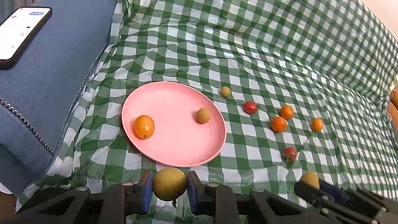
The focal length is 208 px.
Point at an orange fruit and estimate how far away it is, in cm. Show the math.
Pixel: (144, 127)
Endpoints: (143, 114), (143, 139)
Apparent span = 139 − 114 = 25 px
Physical span ≈ 4.3 cm
Depth = focal length × physical span ÷ apparent span = 208 × 4.3 ÷ 25 = 35.8 cm
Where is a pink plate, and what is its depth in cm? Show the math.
Pixel: (176, 145)
Endpoints: (127, 98), (220, 150)
Apparent span = √((220 − 127)² + (150 − 98)²) = 107 px
Physical span ≈ 20.1 cm
Depth = focal length × physical span ÷ apparent span = 208 × 20.1 ÷ 107 = 39.1 cm
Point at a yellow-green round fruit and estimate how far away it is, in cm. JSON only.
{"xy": [169, 184], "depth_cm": 13.0}
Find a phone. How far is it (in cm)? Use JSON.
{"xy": [13, 36], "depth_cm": 21.3}
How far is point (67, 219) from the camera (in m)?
0.065
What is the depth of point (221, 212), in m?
0.076
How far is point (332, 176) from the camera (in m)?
0.416
